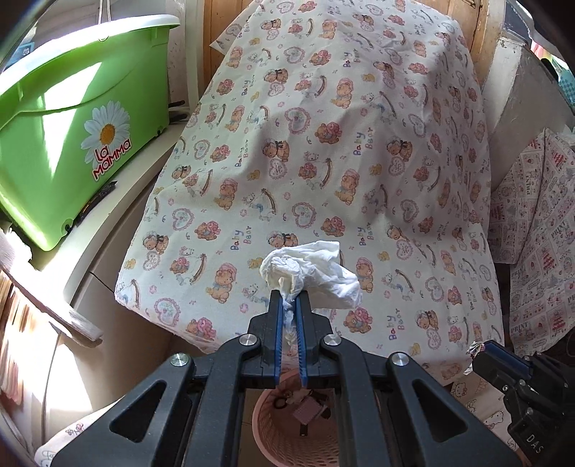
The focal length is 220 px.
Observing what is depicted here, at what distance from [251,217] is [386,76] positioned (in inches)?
11.06

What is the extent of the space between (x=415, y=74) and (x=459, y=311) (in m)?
0.36

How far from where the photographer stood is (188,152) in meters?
0.32

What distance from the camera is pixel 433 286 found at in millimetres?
249

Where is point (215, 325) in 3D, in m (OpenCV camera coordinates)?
(-0.072, 0.087, 0.204)

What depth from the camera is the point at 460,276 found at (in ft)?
0.87

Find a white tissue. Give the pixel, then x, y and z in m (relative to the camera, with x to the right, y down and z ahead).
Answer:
(313, 273), at (0.014, 0.018, 0.116)

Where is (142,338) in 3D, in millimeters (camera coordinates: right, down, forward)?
(-326, 224, 387)

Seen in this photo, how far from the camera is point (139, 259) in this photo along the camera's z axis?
0.24 m

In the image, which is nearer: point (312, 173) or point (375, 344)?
point (375, 344)

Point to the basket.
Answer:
(266, 424)

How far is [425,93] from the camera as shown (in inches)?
8.82

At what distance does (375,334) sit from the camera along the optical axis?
213 millimetres

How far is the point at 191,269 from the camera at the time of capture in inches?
9.45

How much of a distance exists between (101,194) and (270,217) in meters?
0.29

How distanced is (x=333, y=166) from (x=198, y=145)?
216mm

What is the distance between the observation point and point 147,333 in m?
0.41

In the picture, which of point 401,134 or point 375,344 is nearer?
point 375,344

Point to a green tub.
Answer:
[72,126]
